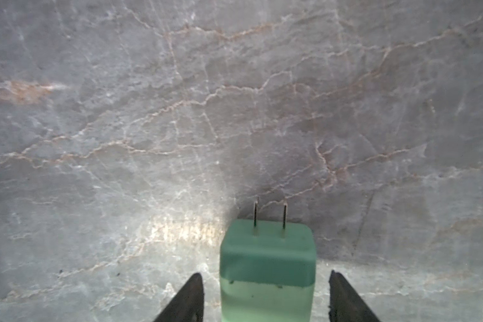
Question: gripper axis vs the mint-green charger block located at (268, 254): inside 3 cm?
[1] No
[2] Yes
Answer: 2

